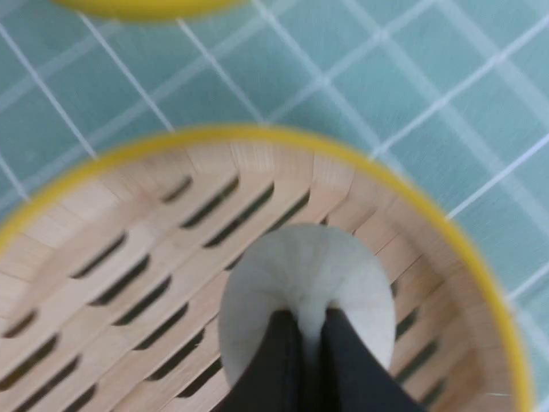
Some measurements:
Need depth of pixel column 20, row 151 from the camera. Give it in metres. 0.284 metres
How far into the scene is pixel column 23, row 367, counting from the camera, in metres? 0.230 metres
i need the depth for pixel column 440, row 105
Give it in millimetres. 283 millimetres
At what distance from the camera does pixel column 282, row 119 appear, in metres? 0.284 metres
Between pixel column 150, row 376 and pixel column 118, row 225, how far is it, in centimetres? 6.9 centimetres
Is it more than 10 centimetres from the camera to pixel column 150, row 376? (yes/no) yes
